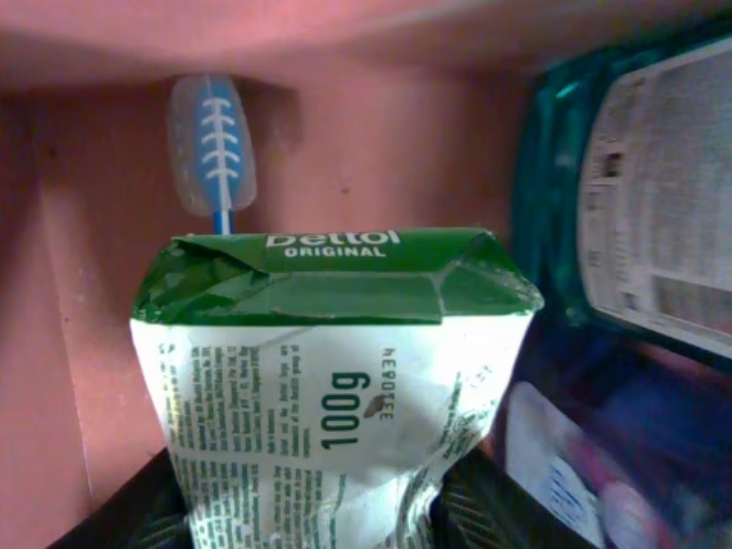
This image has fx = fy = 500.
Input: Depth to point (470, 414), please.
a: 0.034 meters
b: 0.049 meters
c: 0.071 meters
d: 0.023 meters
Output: c: 0.071 meters
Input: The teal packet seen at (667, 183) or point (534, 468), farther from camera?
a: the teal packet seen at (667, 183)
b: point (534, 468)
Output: b: point (534, 468)
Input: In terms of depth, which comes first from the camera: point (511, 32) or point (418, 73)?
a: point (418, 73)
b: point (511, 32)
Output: b: point (511, 32)
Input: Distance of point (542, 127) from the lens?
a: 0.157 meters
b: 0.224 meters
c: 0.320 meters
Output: a: 0.157 meters
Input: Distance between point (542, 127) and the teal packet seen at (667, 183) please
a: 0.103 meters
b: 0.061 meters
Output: b: 0.061 meters
